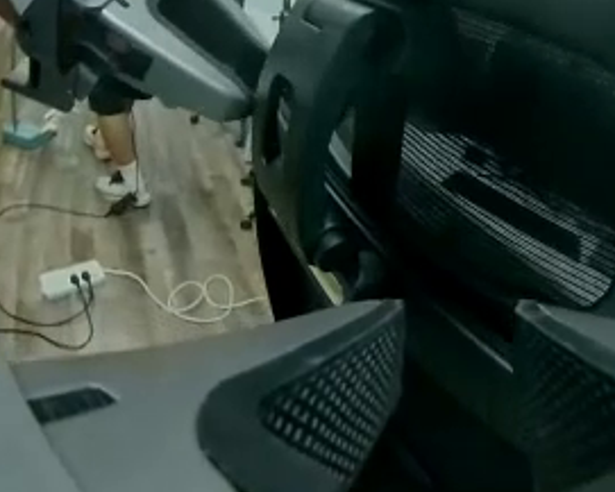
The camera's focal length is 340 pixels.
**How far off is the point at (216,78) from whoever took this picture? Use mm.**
I'd estimate 184 millimeters.

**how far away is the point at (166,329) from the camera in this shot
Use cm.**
It's about 130.9 centimeters away.

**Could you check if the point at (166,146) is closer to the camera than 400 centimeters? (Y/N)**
Y

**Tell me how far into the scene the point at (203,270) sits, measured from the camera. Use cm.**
I'd estimate 155.0 centimeters.

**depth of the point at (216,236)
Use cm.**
Looks like 171.9 centimeters.

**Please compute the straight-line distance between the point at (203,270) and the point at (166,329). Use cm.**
~31.3 centimeters

